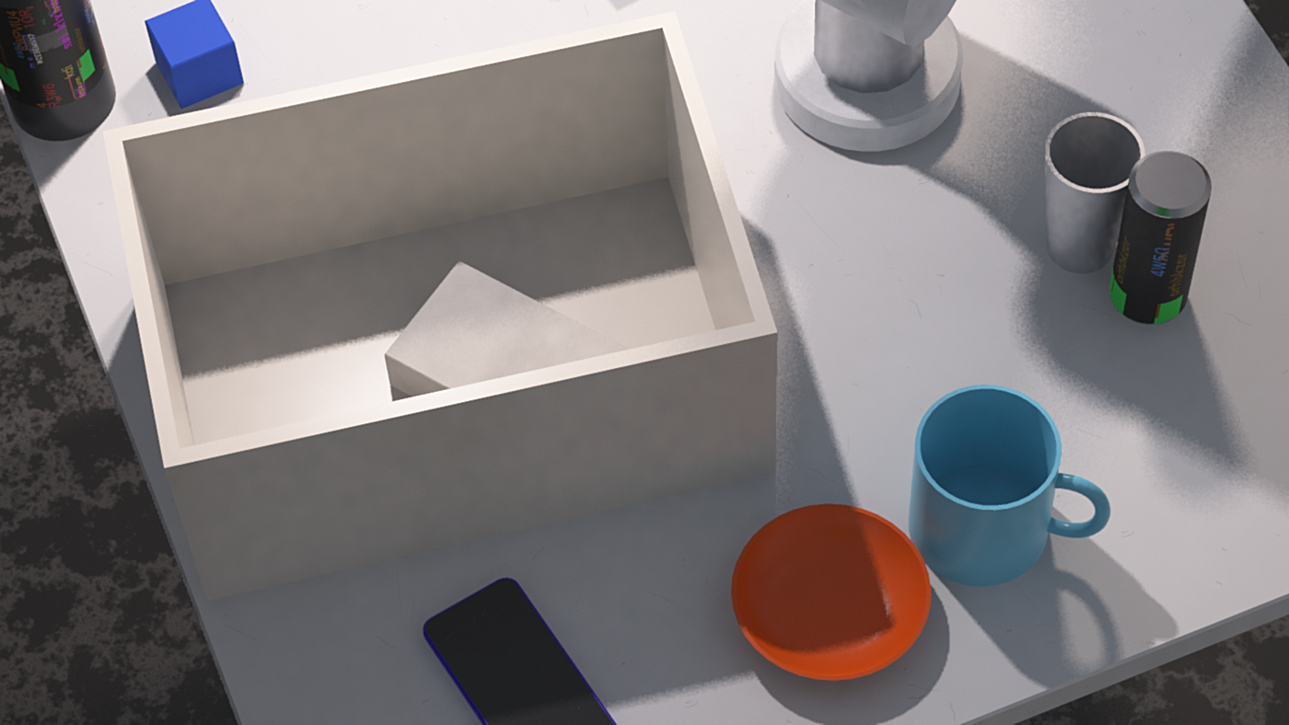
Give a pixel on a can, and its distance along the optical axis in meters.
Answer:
(1159, 236), 1.960 meters

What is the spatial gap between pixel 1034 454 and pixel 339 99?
50.4cm

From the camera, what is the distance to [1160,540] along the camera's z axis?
6.438 feet

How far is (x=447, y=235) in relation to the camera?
2104 mm

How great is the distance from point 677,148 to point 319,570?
1.223 feet

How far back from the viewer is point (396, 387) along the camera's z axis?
203.7 centimetres

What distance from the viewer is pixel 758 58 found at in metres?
2.183

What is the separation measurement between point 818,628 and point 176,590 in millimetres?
1215

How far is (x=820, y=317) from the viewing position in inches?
81.18

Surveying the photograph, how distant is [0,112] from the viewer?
3.325 m

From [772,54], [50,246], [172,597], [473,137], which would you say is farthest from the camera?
[50,246]

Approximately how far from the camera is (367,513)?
191.7cm

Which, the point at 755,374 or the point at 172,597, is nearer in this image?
the point at 755,374

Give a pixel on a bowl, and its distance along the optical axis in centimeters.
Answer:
(830, 592), 194.5 centimeters

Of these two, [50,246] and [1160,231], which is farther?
[50,246]

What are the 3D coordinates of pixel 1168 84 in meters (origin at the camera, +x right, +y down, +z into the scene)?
(0.374, -0.198, 2.159)

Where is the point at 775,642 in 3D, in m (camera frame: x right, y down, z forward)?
(0.083, 0.178, 1.921)

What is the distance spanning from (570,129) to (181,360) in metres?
0.307

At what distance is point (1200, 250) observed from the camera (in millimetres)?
2082
